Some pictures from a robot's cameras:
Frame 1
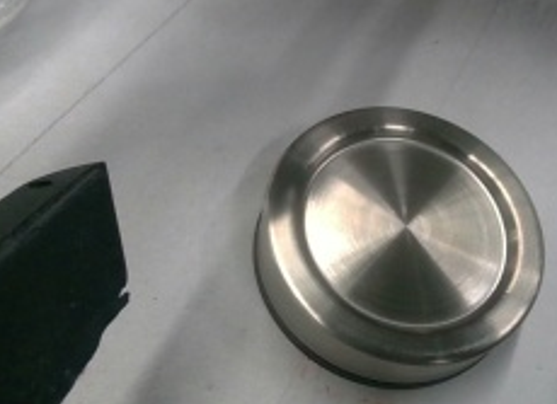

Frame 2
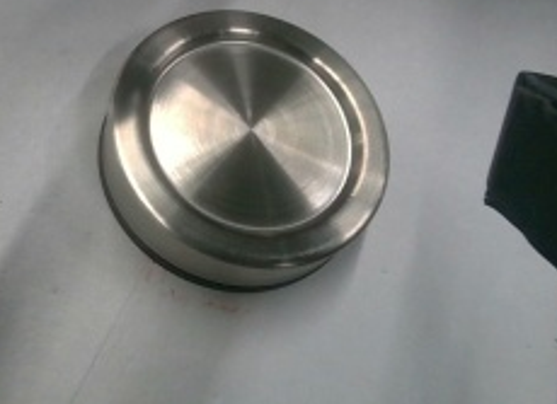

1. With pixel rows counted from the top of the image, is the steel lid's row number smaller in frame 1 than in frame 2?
no
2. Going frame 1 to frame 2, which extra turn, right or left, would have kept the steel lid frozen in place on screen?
left
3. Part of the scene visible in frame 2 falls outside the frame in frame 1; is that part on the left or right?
right
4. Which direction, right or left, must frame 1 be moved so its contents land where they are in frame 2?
left
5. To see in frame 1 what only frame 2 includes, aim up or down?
down
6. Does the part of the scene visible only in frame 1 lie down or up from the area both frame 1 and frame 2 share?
up
